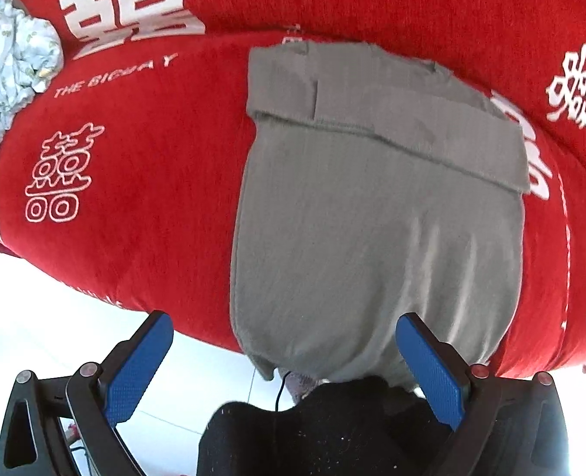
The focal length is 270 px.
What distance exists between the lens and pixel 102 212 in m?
0.32

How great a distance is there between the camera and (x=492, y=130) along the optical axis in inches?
12.51

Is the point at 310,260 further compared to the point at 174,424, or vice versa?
the point at 174,424

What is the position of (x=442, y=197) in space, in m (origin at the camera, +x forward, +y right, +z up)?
(0.298, 0.189, 0.051)

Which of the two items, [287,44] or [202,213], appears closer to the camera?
[202,213]

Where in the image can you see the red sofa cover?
(141, 182)

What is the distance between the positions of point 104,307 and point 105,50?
0.83 m

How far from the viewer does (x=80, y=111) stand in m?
0.33

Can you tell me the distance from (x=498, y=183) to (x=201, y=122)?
1.448 feet

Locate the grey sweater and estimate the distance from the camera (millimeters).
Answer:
(371,217), 294 millimeters

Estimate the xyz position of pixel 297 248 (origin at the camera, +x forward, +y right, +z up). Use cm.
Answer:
(29.4, 0.5, -1.2)

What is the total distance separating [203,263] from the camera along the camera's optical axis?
0.31 meters

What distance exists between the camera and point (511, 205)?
0.985ft

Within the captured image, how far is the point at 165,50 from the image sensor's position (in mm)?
364

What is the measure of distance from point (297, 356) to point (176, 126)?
0.35 meters

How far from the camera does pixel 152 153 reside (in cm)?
32.9

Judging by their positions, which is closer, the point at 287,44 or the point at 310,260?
the point at 310,260

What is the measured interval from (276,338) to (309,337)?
0.125 ft

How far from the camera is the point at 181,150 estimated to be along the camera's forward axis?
329 mm
